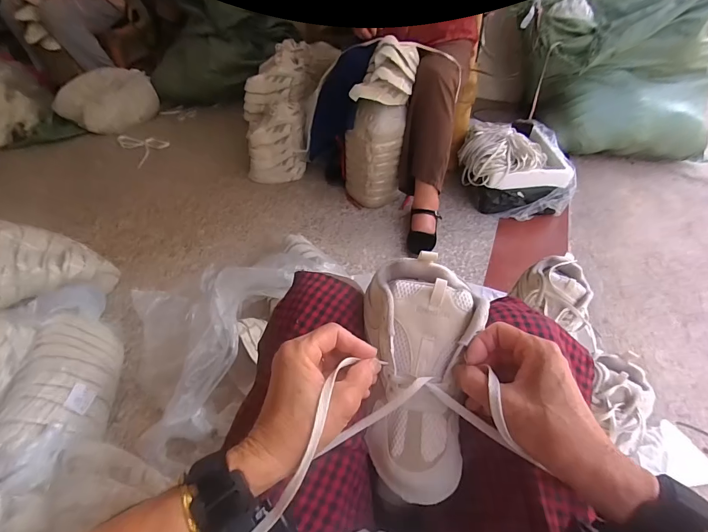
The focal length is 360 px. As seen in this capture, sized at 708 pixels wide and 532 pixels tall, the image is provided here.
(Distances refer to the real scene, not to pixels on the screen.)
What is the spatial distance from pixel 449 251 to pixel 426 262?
2.515 feet

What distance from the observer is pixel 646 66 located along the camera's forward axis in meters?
1.260

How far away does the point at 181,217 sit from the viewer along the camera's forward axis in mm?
1218

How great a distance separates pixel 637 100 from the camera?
1267 mm

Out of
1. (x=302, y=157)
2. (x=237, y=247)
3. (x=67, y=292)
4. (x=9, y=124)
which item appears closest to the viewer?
(x=67, y=292)

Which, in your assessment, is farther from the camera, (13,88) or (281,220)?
(13,88)

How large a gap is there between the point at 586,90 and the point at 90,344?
165.8cm

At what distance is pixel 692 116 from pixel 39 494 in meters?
2.096

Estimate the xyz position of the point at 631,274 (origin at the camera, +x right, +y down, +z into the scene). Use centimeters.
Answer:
(80.9, 2.4, 106.1)

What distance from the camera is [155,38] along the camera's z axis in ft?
6.373

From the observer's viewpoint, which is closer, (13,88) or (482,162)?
(482,162)

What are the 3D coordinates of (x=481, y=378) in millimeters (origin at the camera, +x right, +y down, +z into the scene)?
(103, 90, 292)

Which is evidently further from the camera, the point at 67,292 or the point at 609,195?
the point at 609,195

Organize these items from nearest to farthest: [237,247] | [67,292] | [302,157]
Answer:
1. [67,292]
2. [237,247]
3. [302,157]

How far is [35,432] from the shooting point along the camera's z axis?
1.945 feet

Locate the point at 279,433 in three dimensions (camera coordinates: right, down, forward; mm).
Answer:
(-54, 121, 263)

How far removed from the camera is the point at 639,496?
8.56 inches

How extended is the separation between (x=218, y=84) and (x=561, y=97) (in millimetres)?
1500

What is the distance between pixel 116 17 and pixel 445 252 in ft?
6.500

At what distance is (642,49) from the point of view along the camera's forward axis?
122.0cm

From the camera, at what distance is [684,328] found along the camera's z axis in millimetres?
952

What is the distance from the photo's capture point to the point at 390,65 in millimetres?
945

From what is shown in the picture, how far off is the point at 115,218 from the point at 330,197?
0.714 metres
